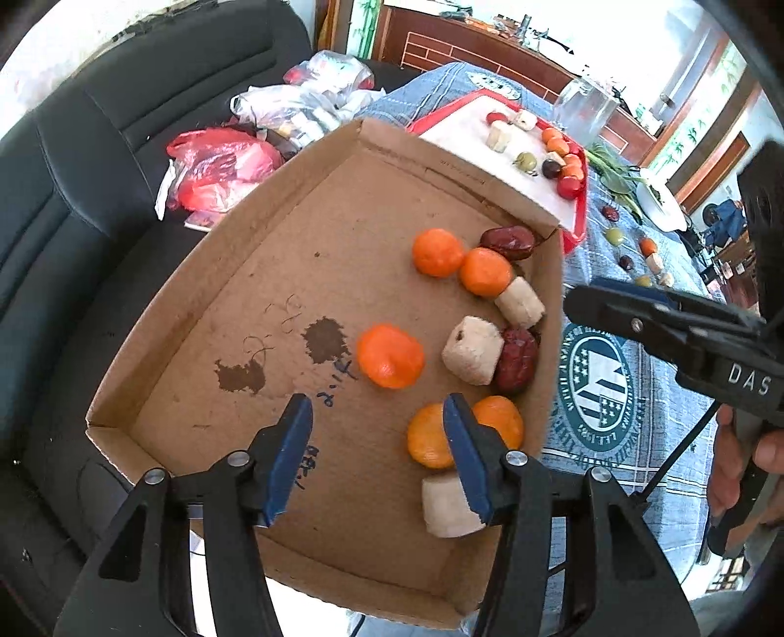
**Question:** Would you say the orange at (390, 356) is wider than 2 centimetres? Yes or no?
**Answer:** Yes.

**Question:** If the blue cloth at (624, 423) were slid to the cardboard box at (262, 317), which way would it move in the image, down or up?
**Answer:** up

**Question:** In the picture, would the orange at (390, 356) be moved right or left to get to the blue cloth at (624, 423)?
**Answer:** right

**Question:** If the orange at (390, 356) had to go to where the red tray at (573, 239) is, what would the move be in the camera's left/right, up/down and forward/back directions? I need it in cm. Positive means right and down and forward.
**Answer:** (17.6, -9.3, 9.1)

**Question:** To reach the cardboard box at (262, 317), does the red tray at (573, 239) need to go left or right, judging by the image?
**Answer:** left

